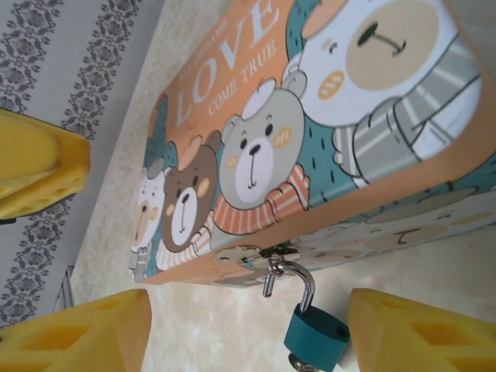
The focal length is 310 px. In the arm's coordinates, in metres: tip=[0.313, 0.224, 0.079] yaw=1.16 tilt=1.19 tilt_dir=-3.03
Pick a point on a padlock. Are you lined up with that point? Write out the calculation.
Padlock: pixel (317, 335)
Spot straight below the gripper: (250, 304)
Error right in the picture ≈ -0.013 m (measured in the arm's xy plane; from this camera angle, the point appears right of the landing spot)
Error up in the picture ≈ -0.009 m
Picture right, in the arm's axes = (cos(yaw), sin(yaw)) = (cos(1.16), sin(1.16)) = (0.399, 0.917)
Picture up, in the arm's axes = (-sin(yaw), cos(yaw)) = (-0.917, 0.399)
Move = error right × picture right + error up × picture up = -0.013 × (0.399, 0.917) + (-0.009) × (-0.917, 0.399) = (0.003, -0.016) m
New position = tip + move = (0.313, 0.224) + (0.003, -0.016) = (0.316, 0.208) m
Distance to move = √(0.003² + (-0.016)²) = 0.016 m
Lined up (within 0.02 m)? 0.016 < 0.02, so yes
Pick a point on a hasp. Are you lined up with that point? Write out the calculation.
Hasp: pixel (284, 252)
Spot straight below the gripper: (250, 304)
Error right in the picture ≈ -0.003 m
Error up in the picture ≈ 0.020 m
Picture right, in the arm's axes = (cos(yaw), sin(yaw)) = (cos(1.16), sin(1.16)) = (0.399, 0.917)
Picture up, in the arm's axes = (-sin(yaw), cos(yaw)) = (-0.917, 0.399)
Move = error right × picture right + error up × picture up = -0.003 × (0.399, 0.917) + 0.020 × (-0.917, 0.399) = (-0.020, 0.005) m
New position = tip + move = (0.313, 0.224) + (-0.020, 0.005) = (0.293, 0.229) m
Distance to move = √((-0.020)² + 0.005²) = 0.021 m
Lined up (within 0.02 m)? 0.021 ≥ 0.02, so no
